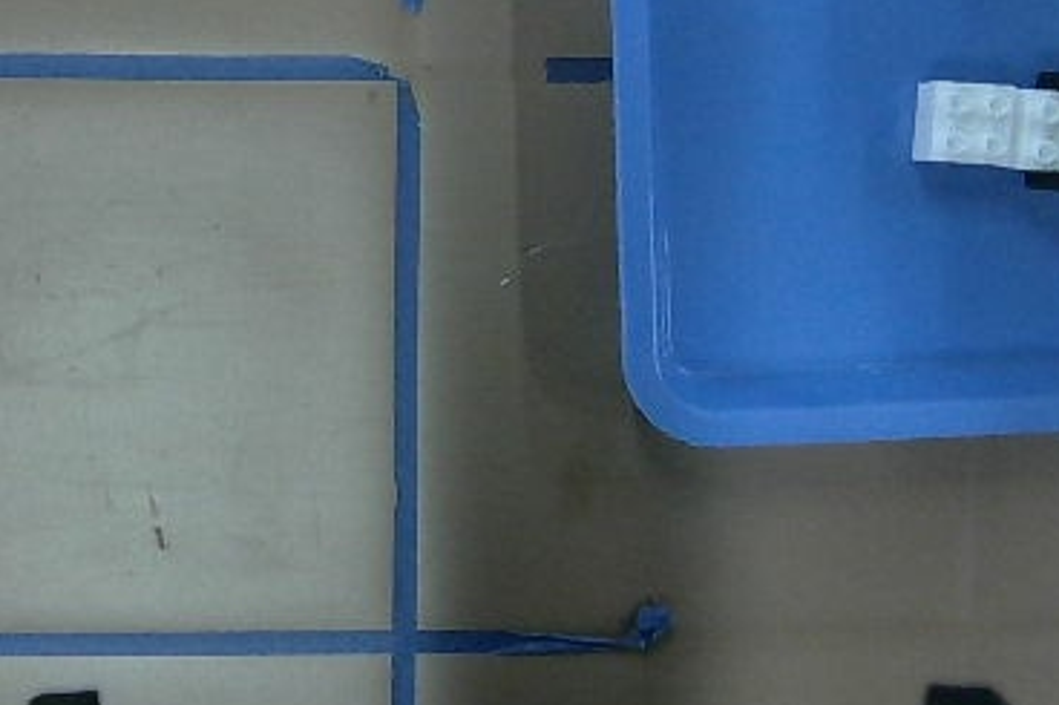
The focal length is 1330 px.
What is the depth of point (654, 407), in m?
0.521
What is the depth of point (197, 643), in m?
0.556
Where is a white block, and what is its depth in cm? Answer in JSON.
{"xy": [968, 125], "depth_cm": 52.8}
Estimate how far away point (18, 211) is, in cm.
54.4
